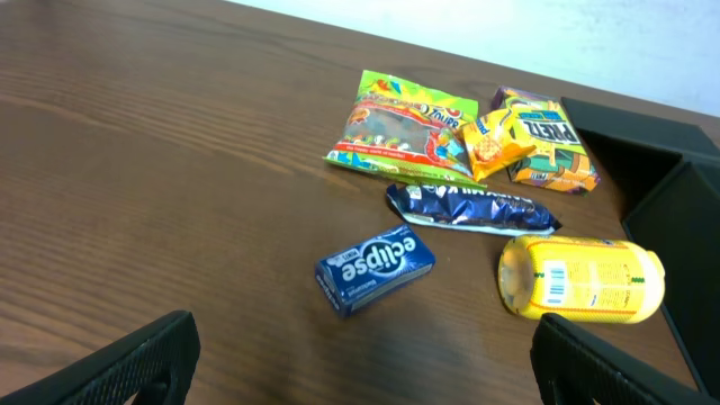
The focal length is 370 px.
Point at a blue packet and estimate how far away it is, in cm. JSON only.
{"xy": [361, 273], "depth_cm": 24.1}
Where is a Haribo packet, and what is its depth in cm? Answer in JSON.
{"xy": [398, 144], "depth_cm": 33.7}
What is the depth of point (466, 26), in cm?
56.7
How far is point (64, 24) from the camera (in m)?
0.458
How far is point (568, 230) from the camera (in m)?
0.331
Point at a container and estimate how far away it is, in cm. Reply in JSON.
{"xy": [591, 280], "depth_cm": 22.8}
